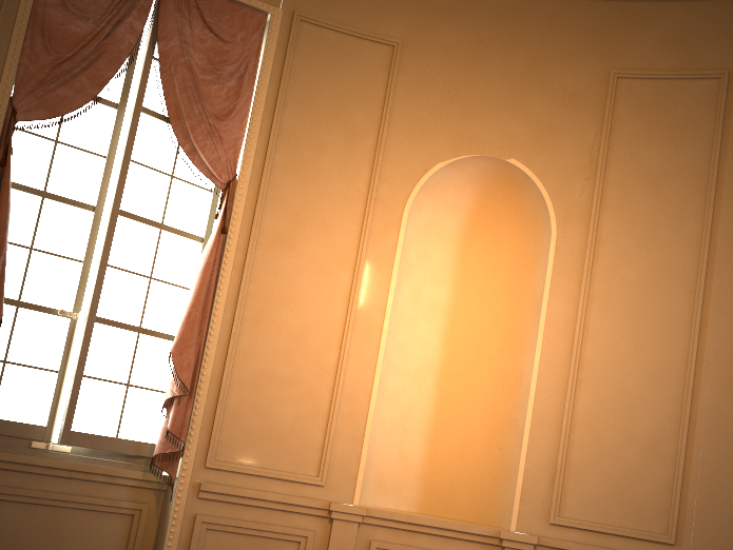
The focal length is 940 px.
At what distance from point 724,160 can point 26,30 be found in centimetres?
394

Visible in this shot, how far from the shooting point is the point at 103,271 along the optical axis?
17.3 feet

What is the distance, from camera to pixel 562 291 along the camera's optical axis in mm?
5605

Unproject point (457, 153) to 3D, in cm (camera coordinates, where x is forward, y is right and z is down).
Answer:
(589, 57, -76)

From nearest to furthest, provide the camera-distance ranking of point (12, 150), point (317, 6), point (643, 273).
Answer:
point (12, 150)
point (643, 273)
point (317, 6)

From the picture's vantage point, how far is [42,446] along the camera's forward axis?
5.12m

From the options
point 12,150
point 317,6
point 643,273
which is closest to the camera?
point 12,150

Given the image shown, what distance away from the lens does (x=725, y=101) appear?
553 cm

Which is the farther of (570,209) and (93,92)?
(570,209)

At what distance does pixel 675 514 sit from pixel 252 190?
3064 mm

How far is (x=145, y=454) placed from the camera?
540cm

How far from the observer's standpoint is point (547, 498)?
5329mm

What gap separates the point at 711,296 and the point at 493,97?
1.84 meters

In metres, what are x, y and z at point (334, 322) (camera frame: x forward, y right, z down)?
(5.63, -0.19, 0.29)

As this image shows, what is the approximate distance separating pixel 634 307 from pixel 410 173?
1594 mm

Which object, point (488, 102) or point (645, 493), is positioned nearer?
point (645, 493)

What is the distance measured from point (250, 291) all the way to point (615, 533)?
8.27 ft

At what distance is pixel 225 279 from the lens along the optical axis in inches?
217

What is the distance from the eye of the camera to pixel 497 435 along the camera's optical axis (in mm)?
5808

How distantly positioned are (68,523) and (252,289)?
1.66 meters

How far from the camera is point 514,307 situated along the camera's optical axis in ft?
19.7

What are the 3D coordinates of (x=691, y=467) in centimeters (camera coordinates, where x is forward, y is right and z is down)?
(508, 181, 107)

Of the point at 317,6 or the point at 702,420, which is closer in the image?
the point at 702,420
